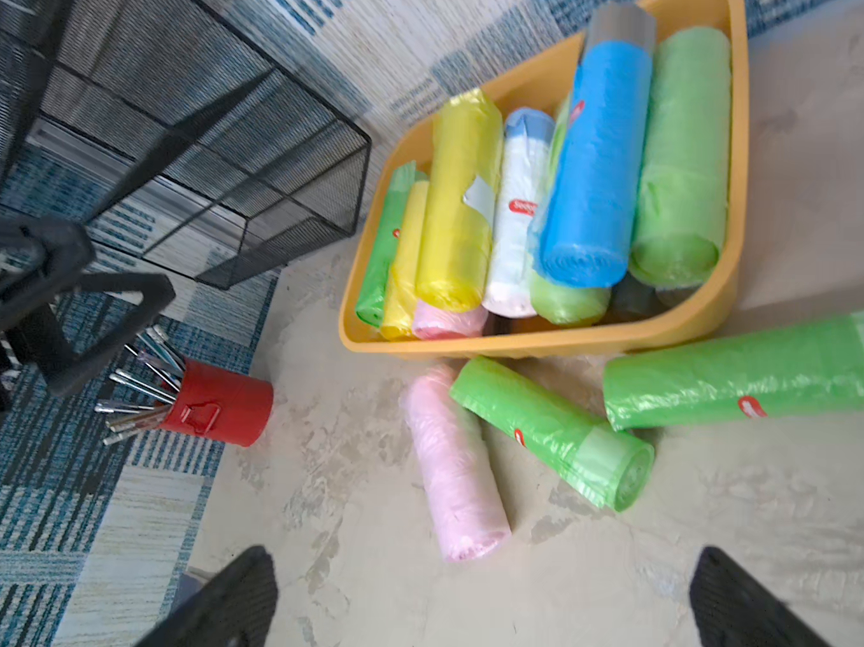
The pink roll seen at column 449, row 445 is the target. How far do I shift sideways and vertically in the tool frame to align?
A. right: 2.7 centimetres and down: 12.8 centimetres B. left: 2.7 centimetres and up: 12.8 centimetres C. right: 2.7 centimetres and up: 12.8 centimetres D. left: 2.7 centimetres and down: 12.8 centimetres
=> D
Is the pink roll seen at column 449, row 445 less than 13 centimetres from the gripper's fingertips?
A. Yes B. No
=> B
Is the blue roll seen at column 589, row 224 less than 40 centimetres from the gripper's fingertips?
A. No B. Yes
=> B
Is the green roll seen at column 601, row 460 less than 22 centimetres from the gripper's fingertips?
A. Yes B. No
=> A
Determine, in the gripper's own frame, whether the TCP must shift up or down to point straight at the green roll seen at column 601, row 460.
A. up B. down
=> B
